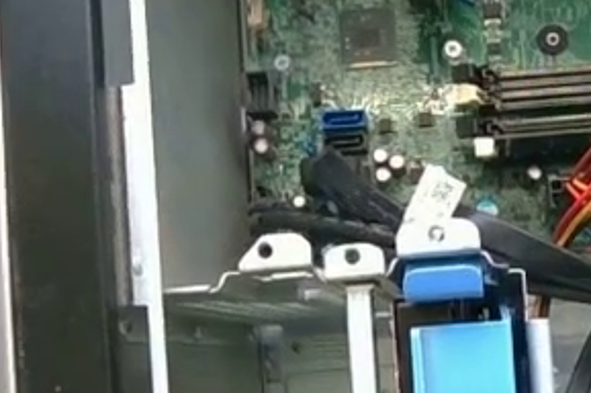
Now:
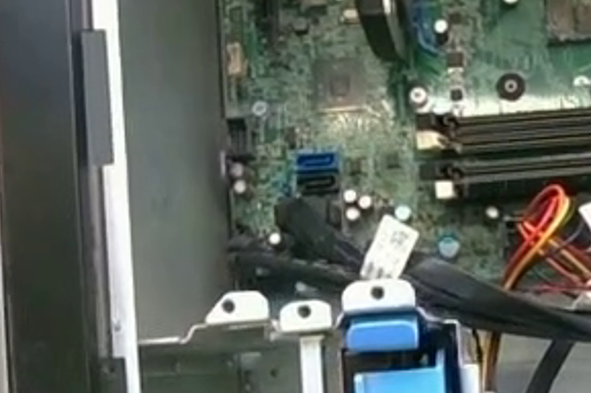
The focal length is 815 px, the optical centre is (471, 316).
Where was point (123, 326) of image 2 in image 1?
[145, 270]
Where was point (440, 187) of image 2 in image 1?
[480, 144]
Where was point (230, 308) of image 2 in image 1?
[266, 252]
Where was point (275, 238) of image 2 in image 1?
[299, 201]
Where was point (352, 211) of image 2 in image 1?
[383, 172]
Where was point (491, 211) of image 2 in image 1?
[534, 172]
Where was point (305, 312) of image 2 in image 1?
[354, 257]
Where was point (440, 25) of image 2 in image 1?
out of view
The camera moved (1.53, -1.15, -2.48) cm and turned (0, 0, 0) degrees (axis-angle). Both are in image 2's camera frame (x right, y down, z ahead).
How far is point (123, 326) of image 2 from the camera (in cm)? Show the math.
Match in image 1: (145, 270)
Lens distortion: small
With the camera's turn undone = (145, 270) rotated by (0, 0, 0) degrees = (145, 270)
Shift in y = 270 - 326 = -56 px
Pixels from centre = 270 - 316 = -46 px
Depth = (focal length * move down - pixels from centre * move ahead) / shift = (815 * (-1.15) - (-46) * (-2.48)) / (-56) = (-937.25 - 114.08) / (-56) = -1051.33 / (-56) = 18.8 cm
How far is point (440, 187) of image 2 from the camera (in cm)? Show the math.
Match in image 1: (480, 144)
Lens distortion: small
With the camera's turn undone = (480, 144) rotated by (0, 0, 0) degrees = (480, 144)
Shift in y = 144 - 187 = -43 px
Pixels from centre = 144 - 316 = -172 px
Depth = (focal length * move down - pixels from centre * move ahead) / shift = (815 * (-1.15) - (-172) * (-2.48)) / (-43) = (-937.25 - 426.56) / (-43) = -1363.81 / (-43) = 31.7 cm
